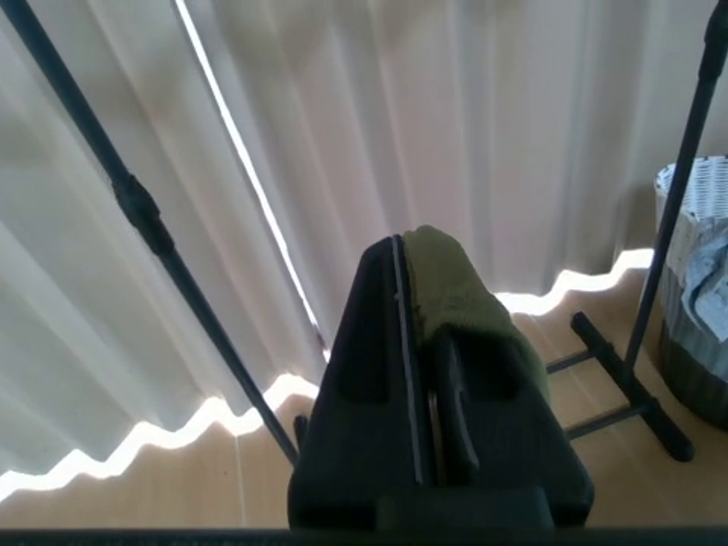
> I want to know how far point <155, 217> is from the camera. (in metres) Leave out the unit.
0.536
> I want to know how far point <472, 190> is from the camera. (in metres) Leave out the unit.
1.009
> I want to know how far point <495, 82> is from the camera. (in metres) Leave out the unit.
0.908
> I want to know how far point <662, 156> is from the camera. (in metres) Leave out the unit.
1.119
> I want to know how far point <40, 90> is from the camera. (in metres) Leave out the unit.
0.673
